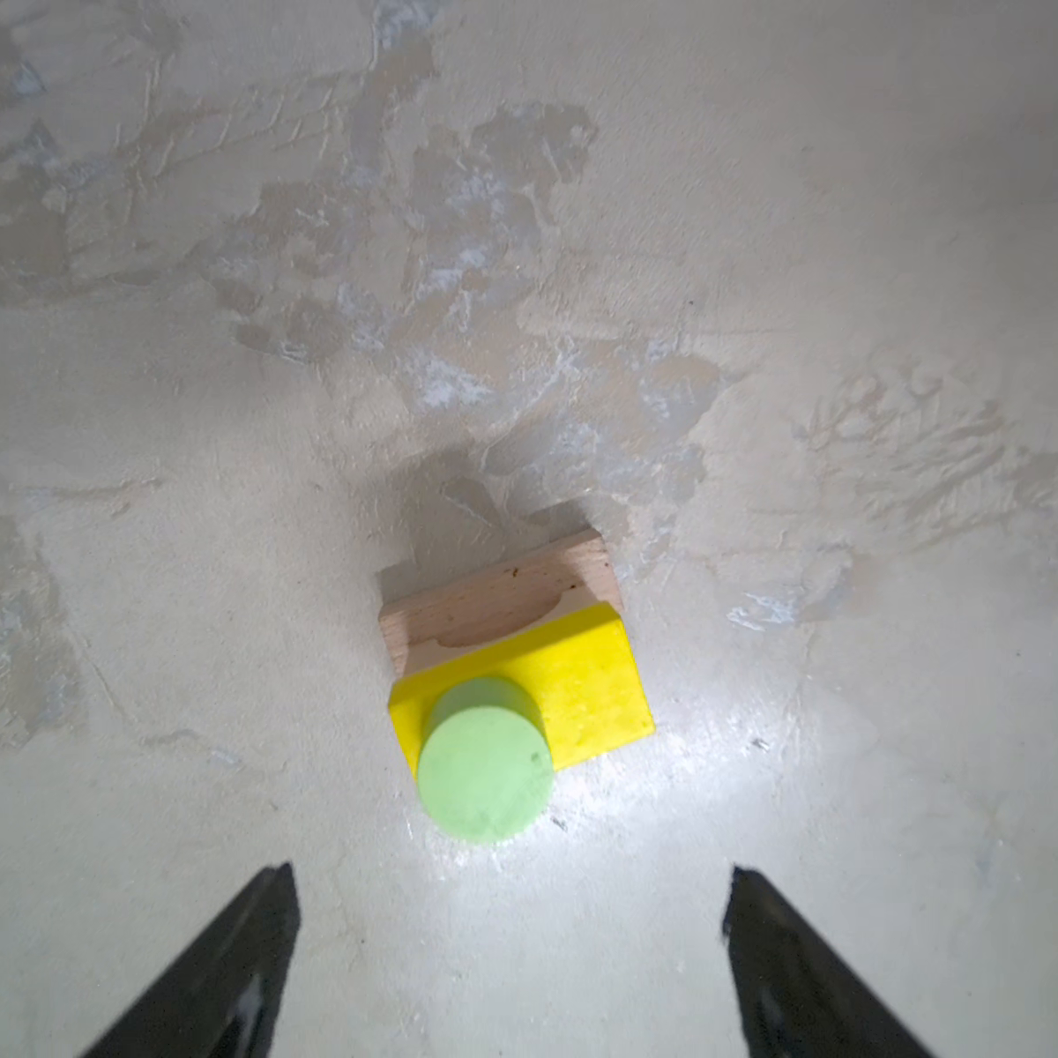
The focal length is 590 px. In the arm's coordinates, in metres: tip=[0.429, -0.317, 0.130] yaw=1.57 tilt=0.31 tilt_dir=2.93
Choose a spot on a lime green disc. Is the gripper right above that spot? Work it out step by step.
Lime green disc: at (483, 769)
Spot straight below the gripper: (496, 737)
Gap right in the picture ≈ -0.002 m
Gap up in the picture ≈ -0.007 m
Picture right, in the arm's axes = (cos(yaw), sin(yaw)) = (cos(1.57), sin(1.57)) = (0.001, 1.000)
Picture up, in the arm's axes = (-sin(yaw), cos(yaw)) = (-1.000, 0.001)
Move = gap right × picture right + gap up × picture up = -0.002 × (0.001, 1.000) + (-0.007) × (-1.000, 0.001) = (0.007, -0.002) m
New position = tip + move = (0.429, -0.317) + (0.007, -0.002) = (0.436, -0.319) m
Length of the move = √(0.007² + (-0.002)²) = 0.007 m
Lined up (within 0.02 m)? 0.007 < 0.02, so yes
